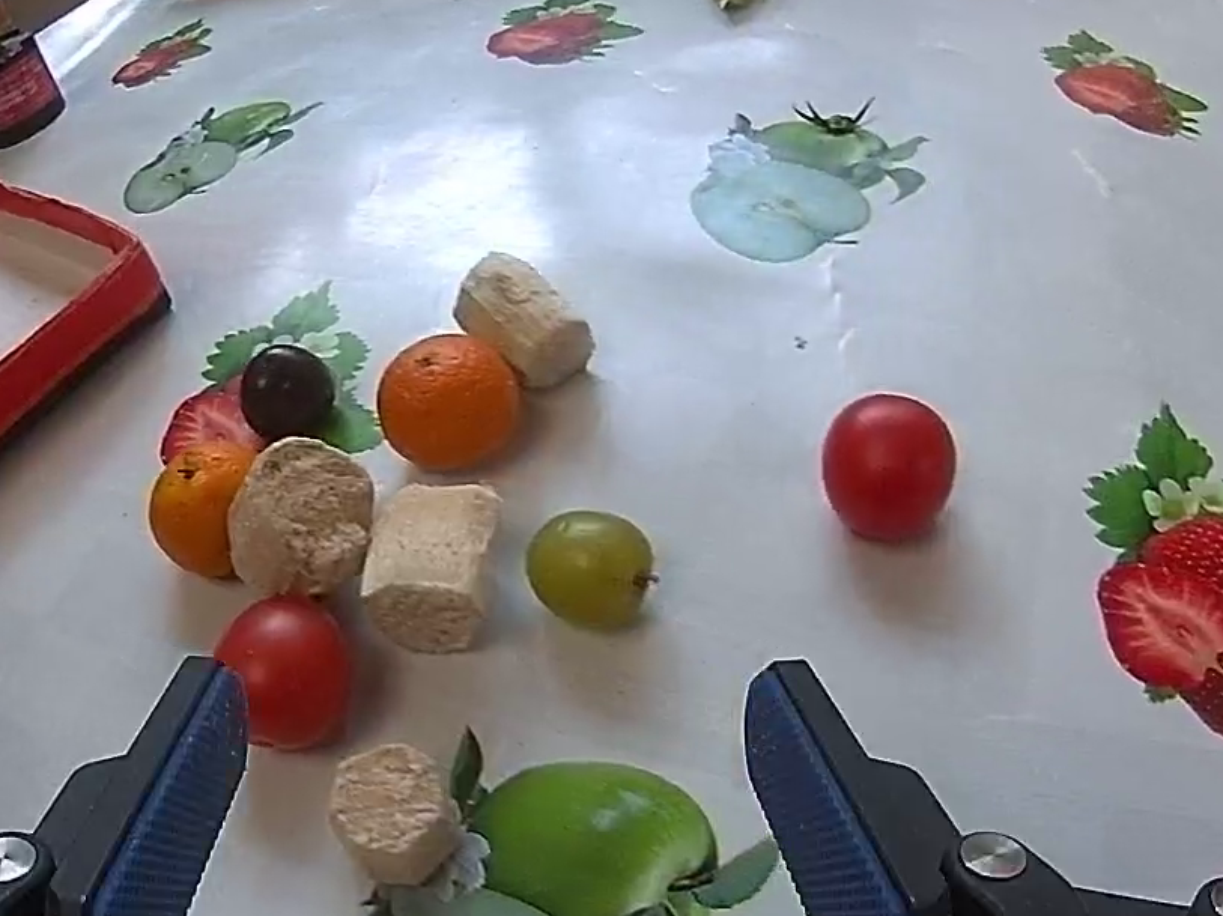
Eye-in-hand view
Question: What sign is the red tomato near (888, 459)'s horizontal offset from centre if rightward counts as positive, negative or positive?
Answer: positive

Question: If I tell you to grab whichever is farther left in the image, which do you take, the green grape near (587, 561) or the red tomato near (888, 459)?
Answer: the green grape

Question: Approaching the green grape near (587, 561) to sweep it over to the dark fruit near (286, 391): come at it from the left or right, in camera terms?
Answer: right

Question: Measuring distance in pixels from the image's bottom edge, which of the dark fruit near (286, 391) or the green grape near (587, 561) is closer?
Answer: the green grape

